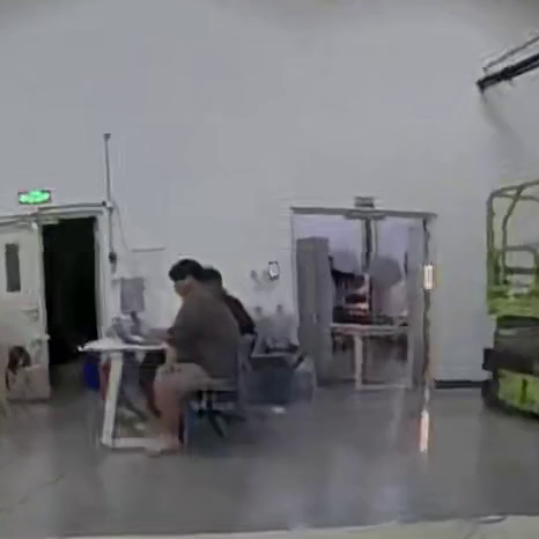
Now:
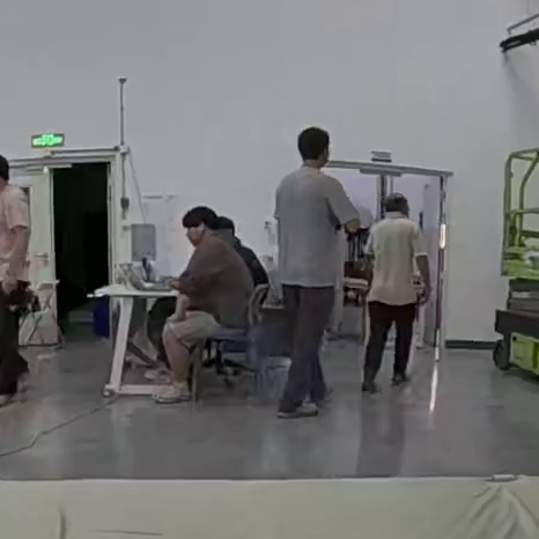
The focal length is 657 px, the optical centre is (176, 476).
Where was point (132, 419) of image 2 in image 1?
[124, 472]
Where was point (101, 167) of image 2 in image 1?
[88, 222]
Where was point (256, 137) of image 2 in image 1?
[240, 187]
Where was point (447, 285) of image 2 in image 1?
[434, 325]
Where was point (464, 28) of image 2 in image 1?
[441, 68]
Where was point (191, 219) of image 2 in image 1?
[178, 271]
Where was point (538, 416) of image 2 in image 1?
[528, 453]
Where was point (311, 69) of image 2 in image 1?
[291, 118]
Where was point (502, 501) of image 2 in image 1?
out of view
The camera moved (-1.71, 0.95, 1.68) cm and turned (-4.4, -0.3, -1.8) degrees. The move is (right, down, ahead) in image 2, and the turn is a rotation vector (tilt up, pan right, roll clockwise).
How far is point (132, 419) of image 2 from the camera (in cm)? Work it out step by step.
In image 1: (124, 472)
Lens distortion: small
Without the rotation = (124, 472) rotated by (4.4, 0.3, 1.8) degrees = (128, 420)
Shift in x = 128 - 132 = -4 px, too small to triangulate
Depth ≈ 416.3 cm
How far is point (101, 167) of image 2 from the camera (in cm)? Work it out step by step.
In image 1: (88, 222)
Lens distortion: too large to triangulate
Depth ≈ 677.1 cm
